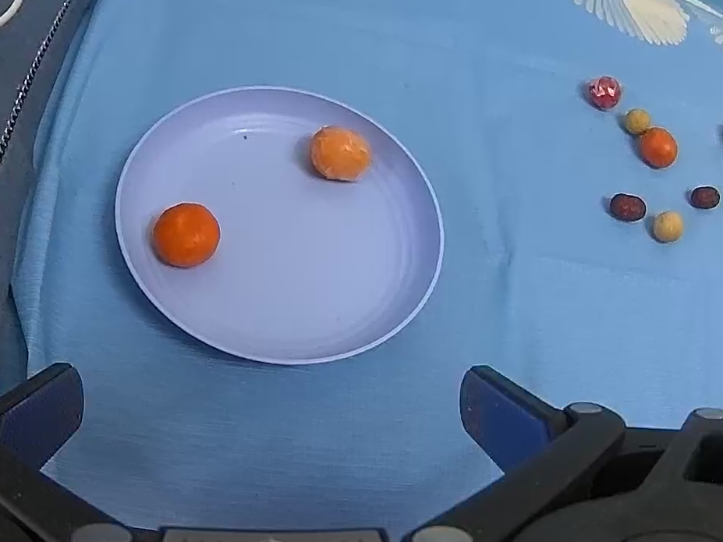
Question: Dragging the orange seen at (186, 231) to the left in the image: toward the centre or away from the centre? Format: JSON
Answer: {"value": "away from the centre"}

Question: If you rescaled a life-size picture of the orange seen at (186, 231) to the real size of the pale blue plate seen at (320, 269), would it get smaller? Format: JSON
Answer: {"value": "no"}

